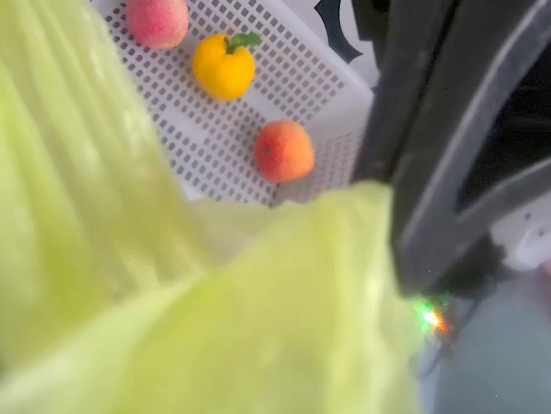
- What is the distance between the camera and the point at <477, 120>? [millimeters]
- Roughly 67 millimeters from the viewpoint.
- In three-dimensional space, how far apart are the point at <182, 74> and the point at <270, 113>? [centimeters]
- Around 11.7 centimeters, point to point.
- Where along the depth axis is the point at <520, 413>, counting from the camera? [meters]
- Its depth is about 0.615 meters.
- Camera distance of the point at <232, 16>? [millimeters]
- About 449 millimeters from the camera.
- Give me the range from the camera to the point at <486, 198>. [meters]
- 0.079 meters or so.
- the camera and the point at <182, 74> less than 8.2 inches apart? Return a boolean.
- false
